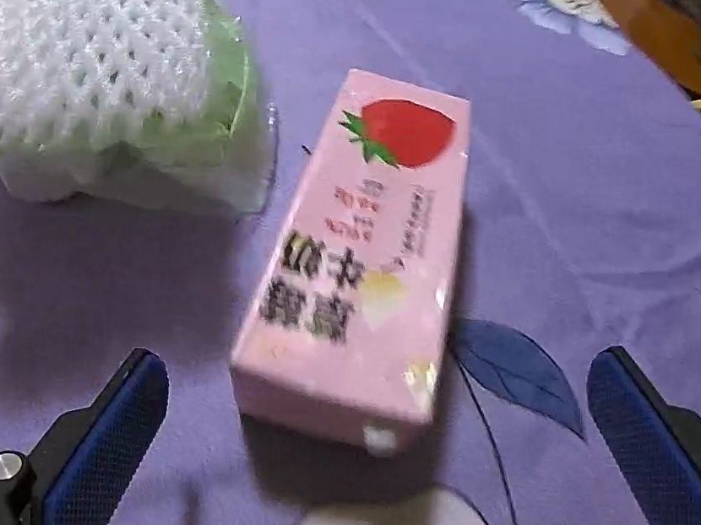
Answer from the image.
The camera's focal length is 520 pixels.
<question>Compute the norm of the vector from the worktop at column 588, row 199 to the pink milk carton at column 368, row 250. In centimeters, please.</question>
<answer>13.6 cm.</answer>
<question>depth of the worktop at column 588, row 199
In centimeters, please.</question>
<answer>22.8 cm.</answer>
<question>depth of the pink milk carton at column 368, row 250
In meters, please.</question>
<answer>0.140 m.</answer>
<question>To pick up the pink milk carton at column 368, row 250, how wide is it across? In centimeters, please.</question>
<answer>4.9 cm.</answer>
